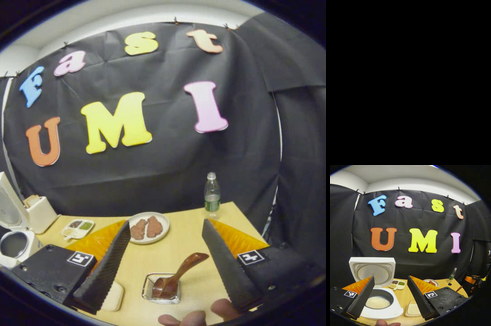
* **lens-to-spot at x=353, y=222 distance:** 641 mm
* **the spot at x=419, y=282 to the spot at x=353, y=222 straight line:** 988 mm
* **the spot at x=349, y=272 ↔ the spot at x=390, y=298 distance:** 712 mm
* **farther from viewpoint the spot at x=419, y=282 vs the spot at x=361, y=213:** the spot at x=361, y=213
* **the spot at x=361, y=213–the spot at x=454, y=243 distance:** 1241 mm
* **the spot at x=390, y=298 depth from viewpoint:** 300 mm
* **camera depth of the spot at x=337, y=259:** 443 mm
